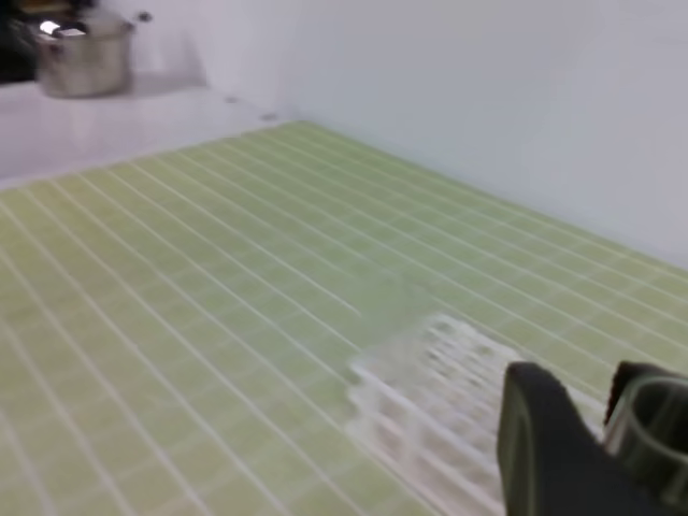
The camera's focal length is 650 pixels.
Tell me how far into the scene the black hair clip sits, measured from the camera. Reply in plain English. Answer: I don't see a black hair clip.
